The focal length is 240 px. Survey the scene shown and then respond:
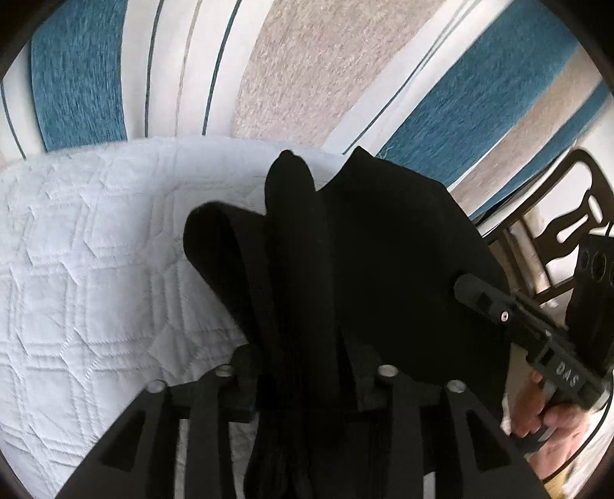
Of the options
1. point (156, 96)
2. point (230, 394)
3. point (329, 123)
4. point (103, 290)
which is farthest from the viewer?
point (329, 123)

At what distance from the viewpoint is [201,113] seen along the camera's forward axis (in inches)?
8.48

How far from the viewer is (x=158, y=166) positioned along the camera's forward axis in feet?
0.488

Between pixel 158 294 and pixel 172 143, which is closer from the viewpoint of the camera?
pixel 158 294

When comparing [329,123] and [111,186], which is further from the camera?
[329,123]

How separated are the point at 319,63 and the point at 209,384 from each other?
24.1 centimetres

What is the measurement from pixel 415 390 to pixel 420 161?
398mm

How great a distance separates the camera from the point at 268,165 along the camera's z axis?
0.655 ft

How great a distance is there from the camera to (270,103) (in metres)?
0.193

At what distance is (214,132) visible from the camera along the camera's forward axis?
0.241 meters

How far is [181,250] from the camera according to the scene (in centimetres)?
12.5

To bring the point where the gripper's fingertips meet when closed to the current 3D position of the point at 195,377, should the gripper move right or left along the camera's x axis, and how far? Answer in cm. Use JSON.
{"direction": "left", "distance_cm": 5.2}

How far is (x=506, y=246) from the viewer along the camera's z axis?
0.610m

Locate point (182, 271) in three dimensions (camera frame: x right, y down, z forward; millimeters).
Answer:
(-68, 5, 119)

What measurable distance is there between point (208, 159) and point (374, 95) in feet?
0.613

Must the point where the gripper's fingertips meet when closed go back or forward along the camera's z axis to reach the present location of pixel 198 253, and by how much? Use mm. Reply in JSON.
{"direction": "back", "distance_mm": 29}

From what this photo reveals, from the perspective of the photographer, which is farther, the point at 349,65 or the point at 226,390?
the point at 349,65

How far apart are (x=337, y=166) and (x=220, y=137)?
0.438ft

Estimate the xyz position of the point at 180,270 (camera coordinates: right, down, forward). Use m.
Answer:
(-0.069, 0.005, 0.119)

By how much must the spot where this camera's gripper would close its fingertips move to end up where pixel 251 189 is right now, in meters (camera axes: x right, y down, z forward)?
(-0.040, -0.090, 0.042)

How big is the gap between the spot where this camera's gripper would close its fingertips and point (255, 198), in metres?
0.098

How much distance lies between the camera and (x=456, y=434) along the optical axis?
0.135 feet

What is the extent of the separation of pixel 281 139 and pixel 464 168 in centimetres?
30.9

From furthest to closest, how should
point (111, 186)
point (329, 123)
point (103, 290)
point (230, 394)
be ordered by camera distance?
1. point (329, 123)
2. point (111, 186)
3. point (103, 290)
4. point (230, 394)

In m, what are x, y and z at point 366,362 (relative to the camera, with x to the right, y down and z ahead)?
(0.023, 0.037, 0.078)

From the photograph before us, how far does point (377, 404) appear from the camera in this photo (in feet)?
0.198

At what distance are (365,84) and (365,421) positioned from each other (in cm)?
26.8
